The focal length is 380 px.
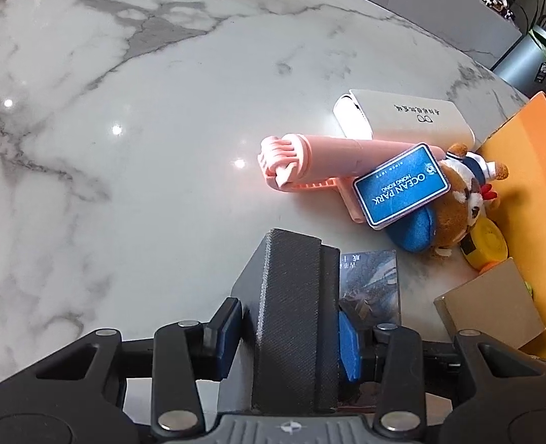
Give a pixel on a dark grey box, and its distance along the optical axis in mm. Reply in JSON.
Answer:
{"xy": [292, 312], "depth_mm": 129}

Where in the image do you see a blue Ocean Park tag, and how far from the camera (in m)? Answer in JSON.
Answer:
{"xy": [401, 193], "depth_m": 0.235}

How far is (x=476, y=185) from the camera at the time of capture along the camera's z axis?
0.245m

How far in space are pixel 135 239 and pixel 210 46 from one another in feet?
0.628

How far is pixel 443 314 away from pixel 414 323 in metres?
0.024

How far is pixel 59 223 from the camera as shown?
0.186m

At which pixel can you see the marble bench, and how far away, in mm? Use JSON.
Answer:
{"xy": [87, 109], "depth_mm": 227}

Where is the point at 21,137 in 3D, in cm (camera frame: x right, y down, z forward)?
(-16.1, -5.3, 19.9)

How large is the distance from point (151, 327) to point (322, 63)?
0.289 metres

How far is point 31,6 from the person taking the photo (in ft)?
0.831

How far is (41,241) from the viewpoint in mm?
178

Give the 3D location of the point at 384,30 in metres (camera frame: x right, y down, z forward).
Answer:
(0.149, -0.260, 0.452)

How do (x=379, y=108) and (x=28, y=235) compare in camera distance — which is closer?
(x=28, y=235)

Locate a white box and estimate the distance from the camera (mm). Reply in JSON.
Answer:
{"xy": [411, 114], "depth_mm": 309}

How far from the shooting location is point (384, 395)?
0.068m

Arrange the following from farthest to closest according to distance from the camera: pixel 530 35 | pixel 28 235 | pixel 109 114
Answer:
pixel 530 35, pixel 109 114, pixel 28 235

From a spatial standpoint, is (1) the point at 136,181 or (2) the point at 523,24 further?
(2) the point at 523,24

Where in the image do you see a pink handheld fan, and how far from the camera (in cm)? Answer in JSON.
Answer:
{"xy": [320, 165], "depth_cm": 22.3}

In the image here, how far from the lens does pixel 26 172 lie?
0.191m

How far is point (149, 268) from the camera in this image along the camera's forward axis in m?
0.195

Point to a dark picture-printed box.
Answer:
(371, 282)

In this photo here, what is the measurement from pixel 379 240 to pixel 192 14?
0.266 m

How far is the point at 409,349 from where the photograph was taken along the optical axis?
8.5 cm
